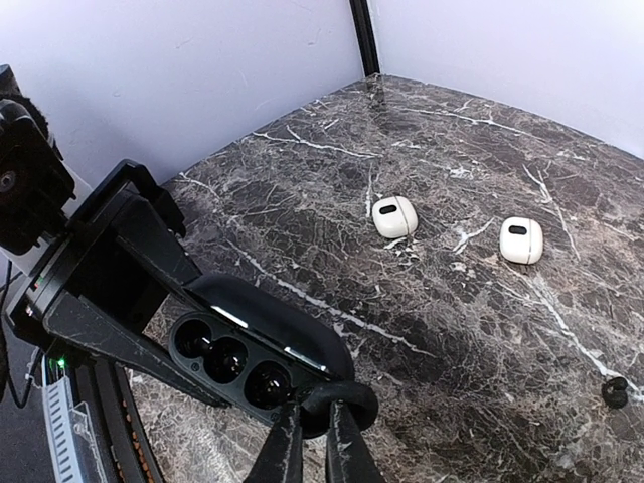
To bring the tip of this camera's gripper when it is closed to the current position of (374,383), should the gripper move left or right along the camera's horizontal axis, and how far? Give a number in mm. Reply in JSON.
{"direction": "right", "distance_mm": 49}

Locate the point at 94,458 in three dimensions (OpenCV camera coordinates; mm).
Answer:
(-208, 206, 239)

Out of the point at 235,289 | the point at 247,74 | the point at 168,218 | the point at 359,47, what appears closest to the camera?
the point at 235,289

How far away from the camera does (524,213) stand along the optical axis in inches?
13.25

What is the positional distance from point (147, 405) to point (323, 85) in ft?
2.416

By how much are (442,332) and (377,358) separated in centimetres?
5.9

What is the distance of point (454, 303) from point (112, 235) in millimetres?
268

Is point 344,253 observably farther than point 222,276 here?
Yes

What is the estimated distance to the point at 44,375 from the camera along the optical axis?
1.063 ft

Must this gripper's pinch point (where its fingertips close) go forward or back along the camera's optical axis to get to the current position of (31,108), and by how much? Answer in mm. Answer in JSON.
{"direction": "back", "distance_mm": 23}

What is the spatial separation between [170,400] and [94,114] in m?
0.501

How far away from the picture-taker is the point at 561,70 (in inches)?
16.45

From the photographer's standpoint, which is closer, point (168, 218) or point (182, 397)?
point (168, 218)

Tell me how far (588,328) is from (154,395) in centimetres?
40.0

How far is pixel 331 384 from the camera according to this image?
0.093 meters

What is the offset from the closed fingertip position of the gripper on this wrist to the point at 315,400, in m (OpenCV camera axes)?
(0.001, -0.008, -0.004)

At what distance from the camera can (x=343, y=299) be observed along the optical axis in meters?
0.319

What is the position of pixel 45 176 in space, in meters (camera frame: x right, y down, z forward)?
(-0.083, -0.020, 0.084)

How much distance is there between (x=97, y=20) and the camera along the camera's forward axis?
1.377ft

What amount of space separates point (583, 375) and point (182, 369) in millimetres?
283

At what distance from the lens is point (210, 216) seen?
47.0 centimetres

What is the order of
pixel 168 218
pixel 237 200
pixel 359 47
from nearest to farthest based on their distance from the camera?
pixel 168 218
pixel 237 200
pixel 359 47

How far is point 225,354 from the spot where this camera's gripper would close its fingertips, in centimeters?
4.1

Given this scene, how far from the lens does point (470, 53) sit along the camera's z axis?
0.552 metres

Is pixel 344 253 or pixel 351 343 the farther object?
pixel 344 253

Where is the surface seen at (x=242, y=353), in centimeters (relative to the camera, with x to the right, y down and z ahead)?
(-2.5, 4.0, 11.7)

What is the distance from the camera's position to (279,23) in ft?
2.034
